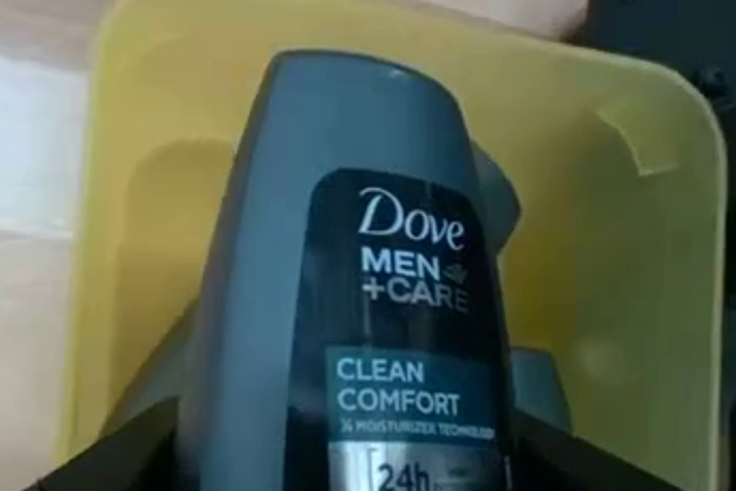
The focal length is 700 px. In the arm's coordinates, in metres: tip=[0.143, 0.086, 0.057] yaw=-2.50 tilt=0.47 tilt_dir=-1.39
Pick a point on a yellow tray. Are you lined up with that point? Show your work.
Yellow tray: pixel (131, 180)
Spot straight below the gripper: (337, 428)
Gap right in the picture ≈ -0.031 m
Gap up in the picture ≈ 0.056 m
Picture right, in the arm's axes = (cos(yaw), sin(yaw)) = (cos(-2.50), sin(-2.50)) = (-0.801, -0.598)
Picture up, in the arm's axes = (-sin(yaw), cos(yaw)) = (0.598, -0.801)
Move = gap right × picture right + gap up × picture up = -0.031 × (-0.801, -0.598) + 0.056 × (0.598, -0.801) = (0.058, -0.026) m
Goal = tip + move = (0.143, 0.086) + (0.058, -0.026) = (0.201, 0.060) m
Length of the move = √(0.058² + (-0.026)²) = 0.064 m
Lined up (within 0.02 m)? 0.064 ≥ 0.02, so no
